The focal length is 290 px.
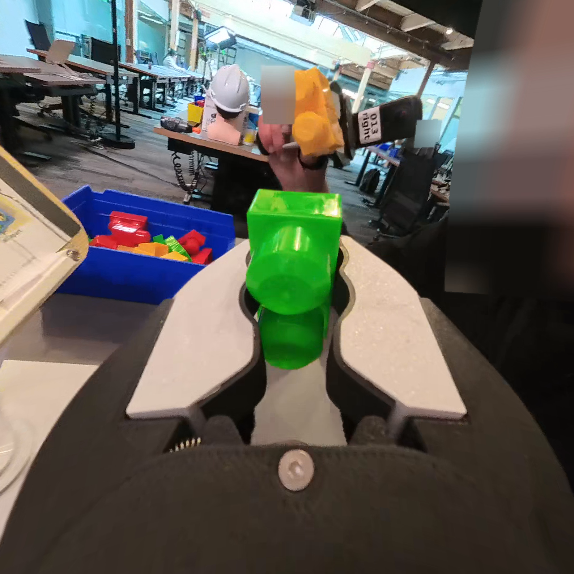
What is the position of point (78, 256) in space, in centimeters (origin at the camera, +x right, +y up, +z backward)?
(-19.2, 3.0, -27.7)

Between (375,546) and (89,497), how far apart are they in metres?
0.047

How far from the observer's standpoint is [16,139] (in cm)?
258.9

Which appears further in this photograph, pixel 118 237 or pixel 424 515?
pixel 118 237

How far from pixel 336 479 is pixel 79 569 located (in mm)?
37

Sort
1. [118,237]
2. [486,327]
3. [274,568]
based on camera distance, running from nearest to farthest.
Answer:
[274,568] < [486,327] < [118,237]

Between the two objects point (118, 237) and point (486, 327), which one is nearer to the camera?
point (486, 327)

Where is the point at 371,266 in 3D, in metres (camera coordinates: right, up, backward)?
(0.032, 0.008, -0.106)

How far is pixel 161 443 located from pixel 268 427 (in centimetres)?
35.0

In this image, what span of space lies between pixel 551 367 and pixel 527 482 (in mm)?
347

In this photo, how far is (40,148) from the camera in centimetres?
283.8

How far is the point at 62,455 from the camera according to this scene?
59 mm

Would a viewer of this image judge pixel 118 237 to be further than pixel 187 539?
Yes

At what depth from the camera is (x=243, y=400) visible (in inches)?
2.91

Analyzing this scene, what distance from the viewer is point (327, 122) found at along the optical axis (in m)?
0.235

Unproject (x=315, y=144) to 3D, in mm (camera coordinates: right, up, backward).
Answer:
(25, 122, -238)

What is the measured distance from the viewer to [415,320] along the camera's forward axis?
0.274 feet

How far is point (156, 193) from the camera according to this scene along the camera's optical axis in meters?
2.719

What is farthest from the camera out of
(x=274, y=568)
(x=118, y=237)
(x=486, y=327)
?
(x=118, y=237)

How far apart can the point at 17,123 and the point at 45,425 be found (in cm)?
408.7

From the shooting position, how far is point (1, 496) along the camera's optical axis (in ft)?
0.891

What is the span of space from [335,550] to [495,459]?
3.4 cm

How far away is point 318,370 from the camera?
0.474 m
